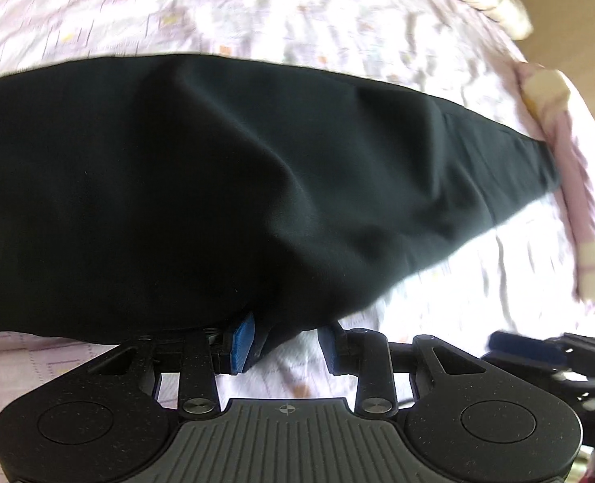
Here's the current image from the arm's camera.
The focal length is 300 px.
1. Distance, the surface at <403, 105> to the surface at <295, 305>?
19.4 cm.
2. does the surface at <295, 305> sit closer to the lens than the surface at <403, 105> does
Yep.
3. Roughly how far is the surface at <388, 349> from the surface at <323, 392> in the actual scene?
9.9 cm.
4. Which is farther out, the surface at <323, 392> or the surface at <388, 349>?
The surface at <323, 392>.
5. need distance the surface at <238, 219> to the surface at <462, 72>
41.8 cm.
